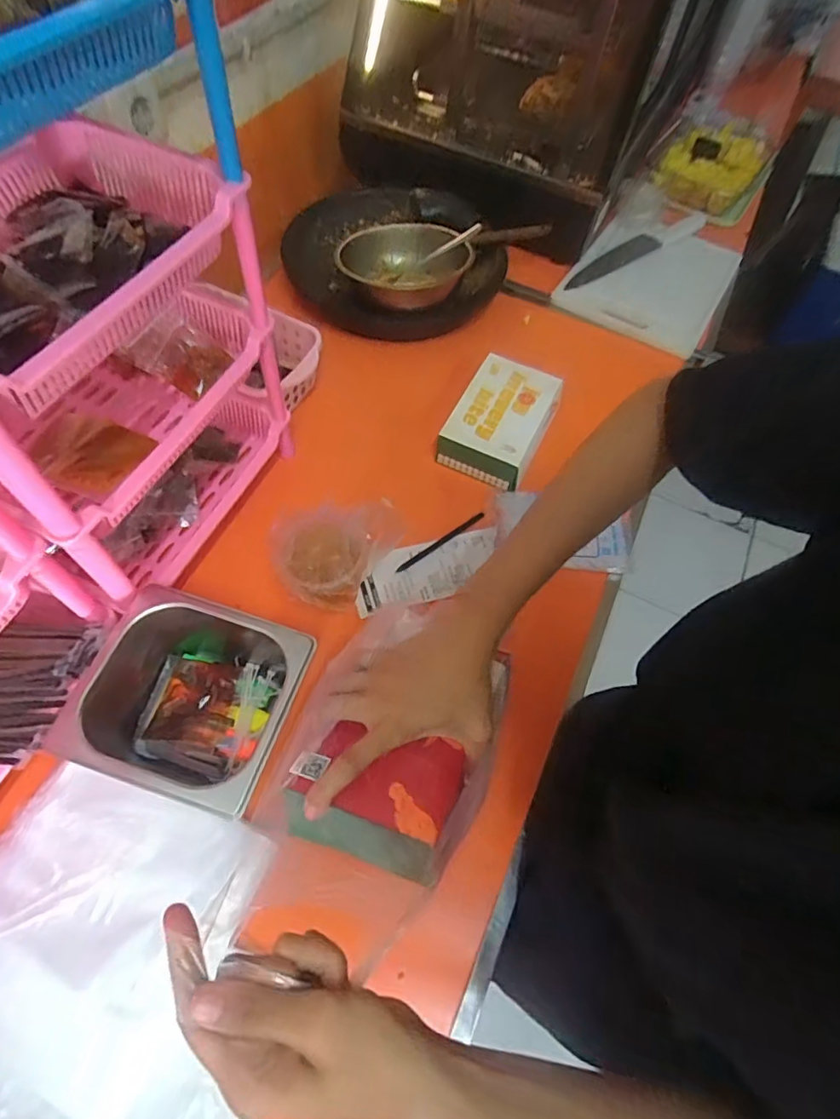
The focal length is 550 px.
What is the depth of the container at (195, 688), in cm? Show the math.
Edge pixels: (92, 664), (279, 733)
Physical size across the view ≈ 18.5 cm
Apparent size = √((279 - 92)² + (733 - 664)²) = 199 px
Distance from the camera = focal length · physical size / apparent size = 550 · 18.5 / 199 = 51.1 cm
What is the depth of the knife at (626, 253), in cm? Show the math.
Edge pixels: (564, 284), (704, 217)
Physical size across the view ≈ 28.0 cm
Apparent size = √((704 - 564)² + (284 - 217)²) = 155 px
Distance from the camera = focal length · physical size / apparent size = 550 · 28.0 / 155 = 99.4 cm
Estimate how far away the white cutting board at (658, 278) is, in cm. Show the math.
Edge pixels: (591, 244), (722, 302)
Physical size across the view ≈ 25.3 cm
Apparent size = √((722 - 591)² + (302 - 244)²) = 143 px
Distance from the camera = focal length · physical size / apparent size = 550 · 25.3 / 143 = 97.3 cm
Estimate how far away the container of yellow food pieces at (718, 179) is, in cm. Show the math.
Edge pixels: (736, 121), (685, 211)
Physical size across the view ≈ 20.6 cm
Apparent size = √((736 - 685)² + (211 - 121)²) = 103 px
Distance from the camera = focal length · physical size / apparent size = 550 · 20.6 / 103 = 110.0 cm
